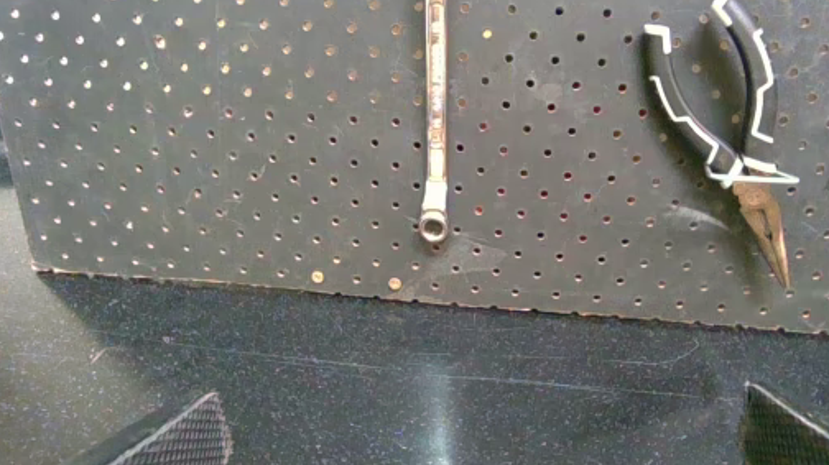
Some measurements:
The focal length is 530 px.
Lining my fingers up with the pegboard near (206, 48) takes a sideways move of 17.4cm to the left.
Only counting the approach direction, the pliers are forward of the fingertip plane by 21.7cm.
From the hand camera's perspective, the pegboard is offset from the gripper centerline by 2.6cm up.
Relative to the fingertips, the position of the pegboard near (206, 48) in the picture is higher.
